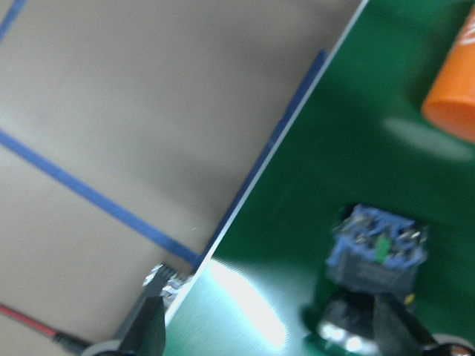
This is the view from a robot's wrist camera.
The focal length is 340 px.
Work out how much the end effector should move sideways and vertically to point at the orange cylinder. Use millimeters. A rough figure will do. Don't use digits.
Eighty-eight millimetres right, then ninety-three millimetres up
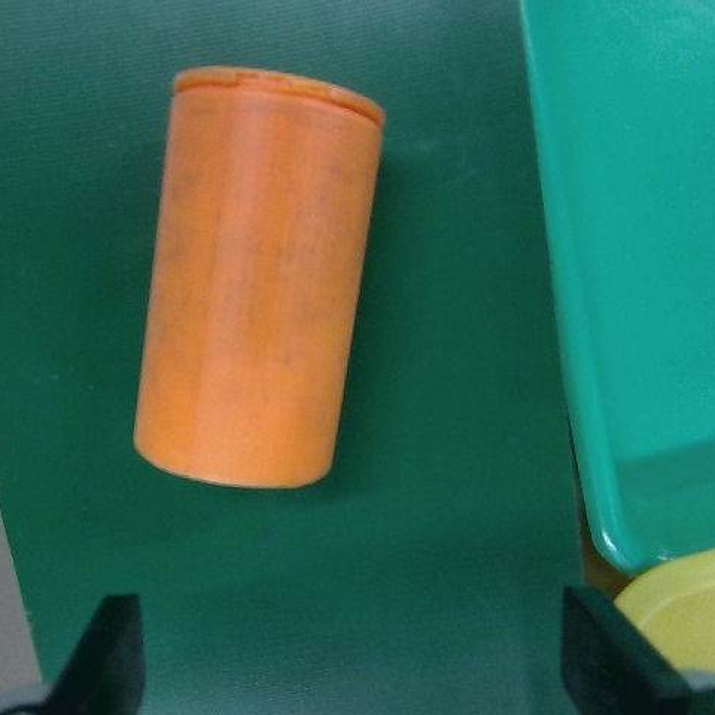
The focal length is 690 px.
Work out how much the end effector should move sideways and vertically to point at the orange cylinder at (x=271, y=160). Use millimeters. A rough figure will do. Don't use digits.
Sixteen millimetres left, then ninety-eight millimetres up
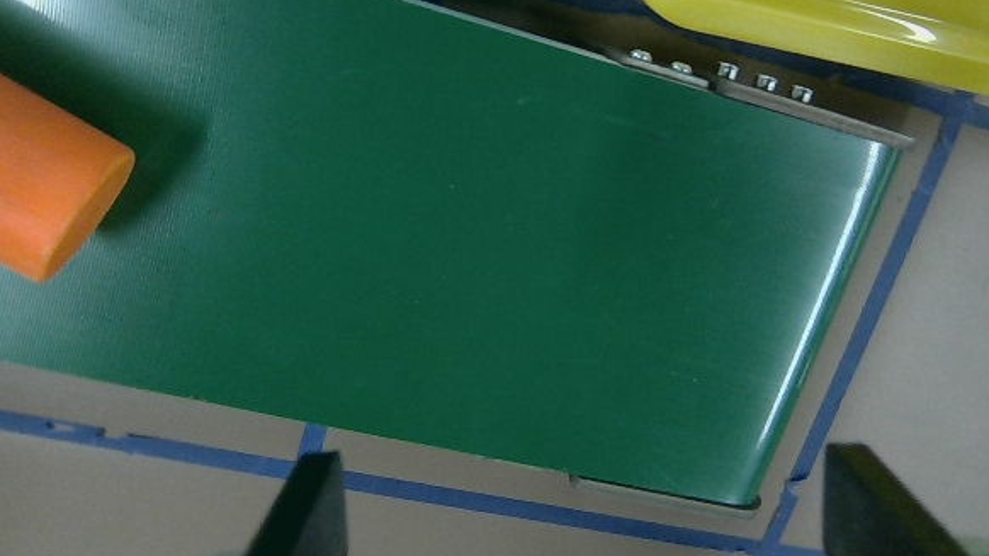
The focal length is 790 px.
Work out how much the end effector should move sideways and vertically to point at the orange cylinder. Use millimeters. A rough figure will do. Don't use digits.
One hundred forty-two millimetres left, then fifty-three millimetres up
